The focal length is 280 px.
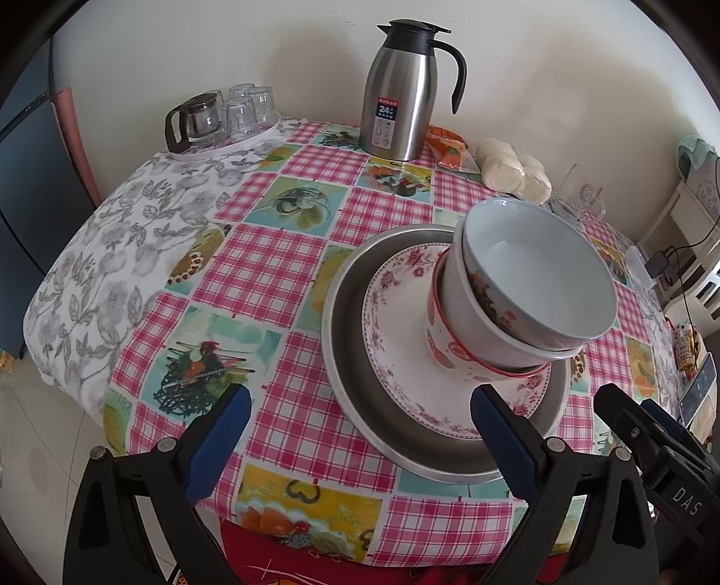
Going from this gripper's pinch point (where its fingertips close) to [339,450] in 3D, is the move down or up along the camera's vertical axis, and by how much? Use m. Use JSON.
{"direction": "down", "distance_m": 0.079}

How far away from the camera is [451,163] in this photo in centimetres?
43.2

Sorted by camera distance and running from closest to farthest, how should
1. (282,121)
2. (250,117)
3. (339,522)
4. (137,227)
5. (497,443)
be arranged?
(497,443) → (339,522) → (137,227) → (250,117) → (282,121)

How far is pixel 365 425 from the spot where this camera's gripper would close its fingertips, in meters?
0.049

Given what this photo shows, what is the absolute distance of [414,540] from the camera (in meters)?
0.163

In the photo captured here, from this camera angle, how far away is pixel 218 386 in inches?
8.46

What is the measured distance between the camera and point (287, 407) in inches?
8.51

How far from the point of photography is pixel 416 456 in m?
0.156

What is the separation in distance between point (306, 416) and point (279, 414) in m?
0.023

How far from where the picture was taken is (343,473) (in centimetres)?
19.1

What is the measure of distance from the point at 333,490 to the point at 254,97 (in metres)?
0.668

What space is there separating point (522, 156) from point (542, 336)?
19.84 inches

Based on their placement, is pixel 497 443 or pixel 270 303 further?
pixel 270 303

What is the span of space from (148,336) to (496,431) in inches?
12.21

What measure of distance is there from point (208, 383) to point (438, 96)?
66.0 centimetres

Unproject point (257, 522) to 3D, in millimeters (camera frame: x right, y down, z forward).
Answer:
(-81, 169, 160)

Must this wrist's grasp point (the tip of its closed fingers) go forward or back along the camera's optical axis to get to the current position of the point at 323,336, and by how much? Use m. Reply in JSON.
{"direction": "forward", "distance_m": 0.058}

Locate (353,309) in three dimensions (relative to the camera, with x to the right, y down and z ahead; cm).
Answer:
(-0.4, 0.0, 20.7)

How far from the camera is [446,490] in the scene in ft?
0.616

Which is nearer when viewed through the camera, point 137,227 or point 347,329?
point 347,329

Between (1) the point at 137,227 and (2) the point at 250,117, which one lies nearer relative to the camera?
(1) the point at 137,227

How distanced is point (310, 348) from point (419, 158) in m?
0.431

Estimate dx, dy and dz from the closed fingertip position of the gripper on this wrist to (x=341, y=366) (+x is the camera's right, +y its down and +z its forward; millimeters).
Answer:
(-11, 3, 49)

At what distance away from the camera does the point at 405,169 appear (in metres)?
0.438

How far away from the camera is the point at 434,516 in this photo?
0.573 feet

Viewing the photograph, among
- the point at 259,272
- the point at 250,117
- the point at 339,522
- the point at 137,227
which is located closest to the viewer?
the point at 339,522

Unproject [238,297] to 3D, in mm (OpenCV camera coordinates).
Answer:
(-125, -12, 269)
